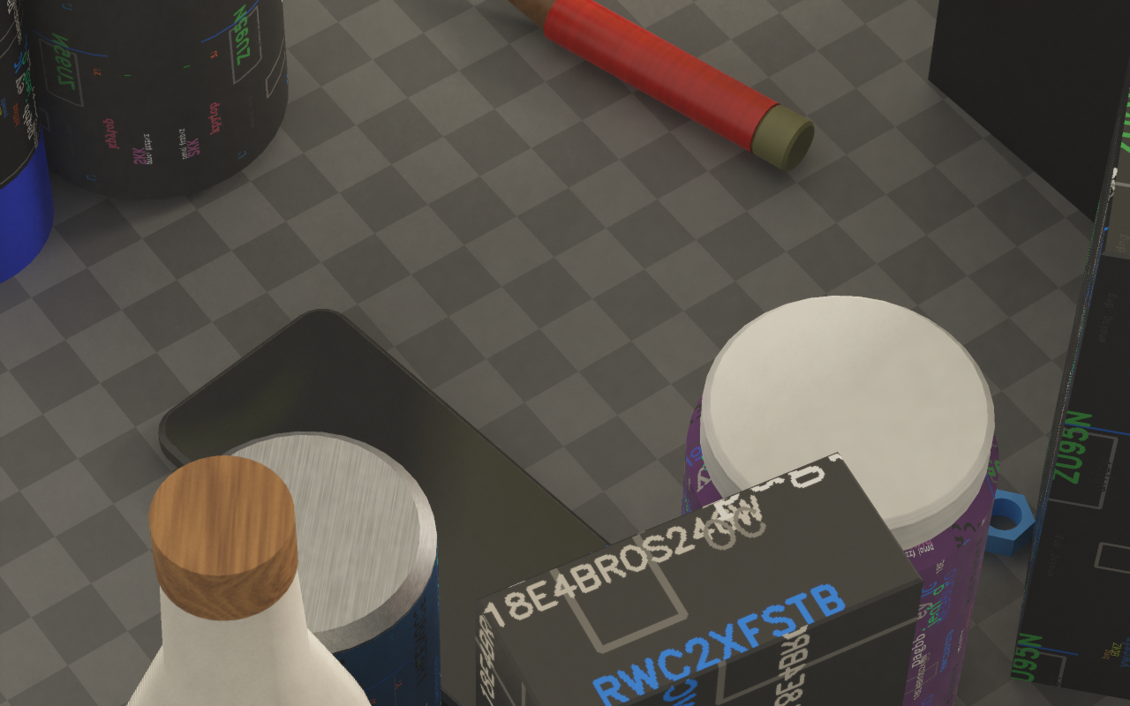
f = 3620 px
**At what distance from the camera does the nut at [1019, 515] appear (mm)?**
1021

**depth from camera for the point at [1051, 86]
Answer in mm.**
1072

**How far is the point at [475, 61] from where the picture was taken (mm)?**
1128

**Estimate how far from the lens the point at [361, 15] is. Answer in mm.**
1139

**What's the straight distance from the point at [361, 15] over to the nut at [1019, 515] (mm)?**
272

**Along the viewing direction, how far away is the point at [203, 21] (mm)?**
1031

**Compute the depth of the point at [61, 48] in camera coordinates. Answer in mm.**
1037

